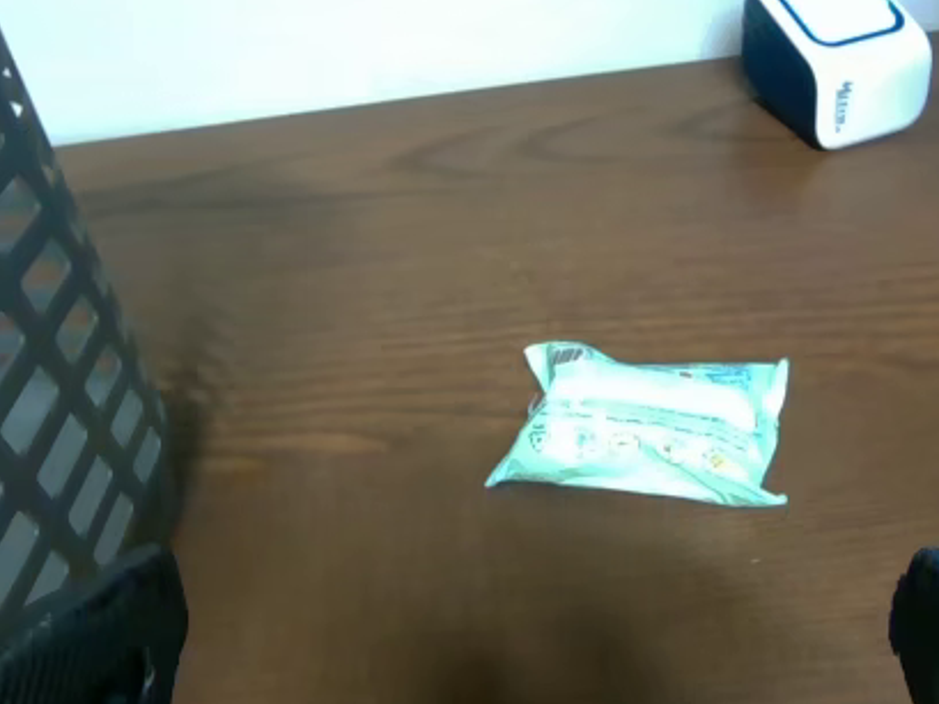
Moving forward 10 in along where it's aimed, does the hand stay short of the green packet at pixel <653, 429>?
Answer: No.
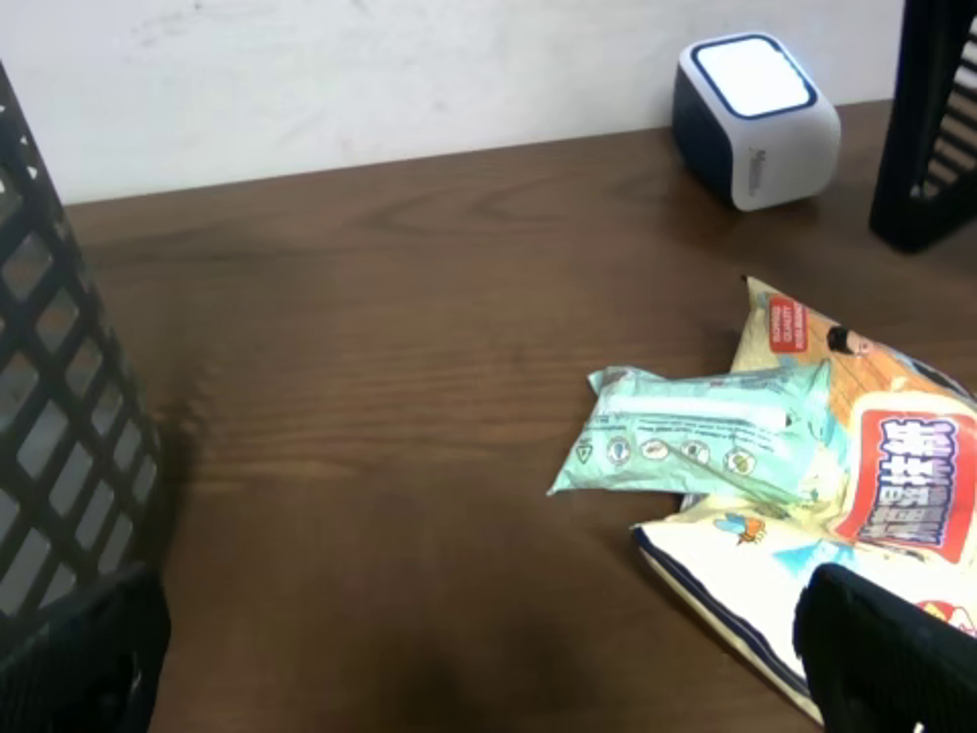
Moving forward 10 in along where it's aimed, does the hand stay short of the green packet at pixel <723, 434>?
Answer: No.
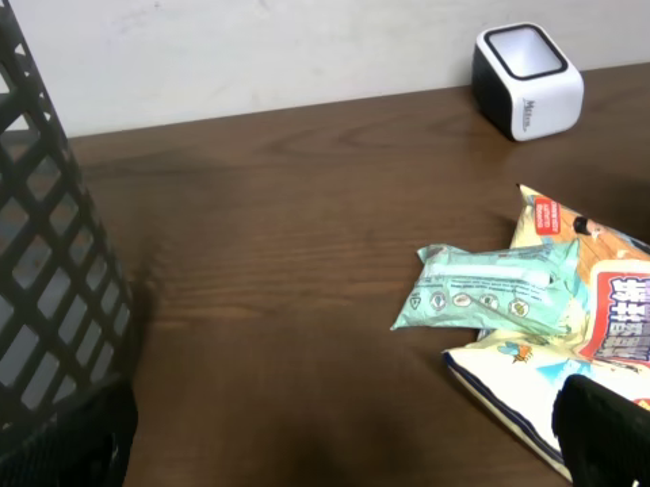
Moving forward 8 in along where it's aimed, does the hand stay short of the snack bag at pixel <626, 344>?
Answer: No.
